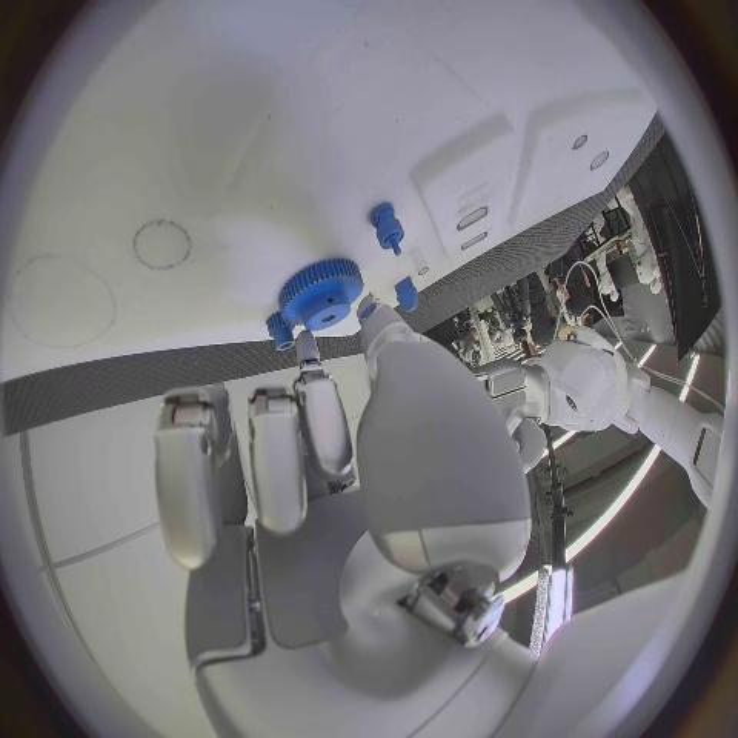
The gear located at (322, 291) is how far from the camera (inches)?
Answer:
roughly 4.9in
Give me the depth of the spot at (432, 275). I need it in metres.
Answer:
roughly 0.215m
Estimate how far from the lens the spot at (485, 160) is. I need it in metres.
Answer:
roughly 0.070m
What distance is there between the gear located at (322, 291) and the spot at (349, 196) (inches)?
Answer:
roughly 2.1in
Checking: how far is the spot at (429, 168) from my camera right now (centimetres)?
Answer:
roughly 7.5cm
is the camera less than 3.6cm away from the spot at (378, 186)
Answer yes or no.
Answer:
no
